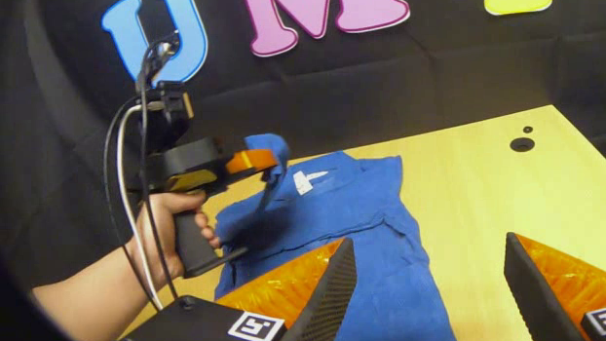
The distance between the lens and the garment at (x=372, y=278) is 464 mm.
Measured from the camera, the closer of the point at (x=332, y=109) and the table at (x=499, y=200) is the table at (x=499, y=200).
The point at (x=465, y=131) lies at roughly 672 mm from the camera.
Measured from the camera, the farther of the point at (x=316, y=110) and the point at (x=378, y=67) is the point at (x=316, y=110).
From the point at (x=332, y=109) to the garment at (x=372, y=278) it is 456 mm.
